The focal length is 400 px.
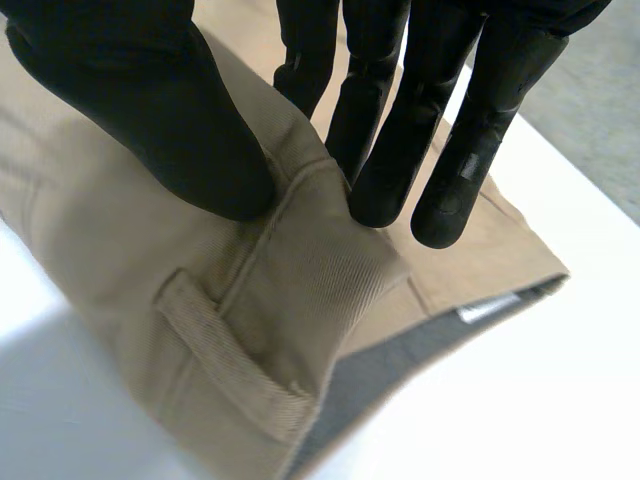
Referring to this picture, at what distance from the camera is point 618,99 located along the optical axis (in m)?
0.565

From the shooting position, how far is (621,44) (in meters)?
0.540

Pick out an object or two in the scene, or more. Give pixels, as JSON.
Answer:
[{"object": "small white tag", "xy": [490, 307]}]

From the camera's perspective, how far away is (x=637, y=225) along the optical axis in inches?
24.04

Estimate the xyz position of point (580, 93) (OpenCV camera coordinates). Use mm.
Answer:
(397, -216, 587)

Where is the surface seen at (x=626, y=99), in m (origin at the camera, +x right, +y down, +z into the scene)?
(0.445, -0.197, 0.560)

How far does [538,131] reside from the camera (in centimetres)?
63.5

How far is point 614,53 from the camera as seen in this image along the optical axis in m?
0.548

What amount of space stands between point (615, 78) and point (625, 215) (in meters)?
0.209

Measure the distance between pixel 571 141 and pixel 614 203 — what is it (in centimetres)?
12.0

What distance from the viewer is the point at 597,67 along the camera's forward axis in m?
0.564

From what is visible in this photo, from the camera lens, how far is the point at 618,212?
609mm

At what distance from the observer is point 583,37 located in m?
0.559
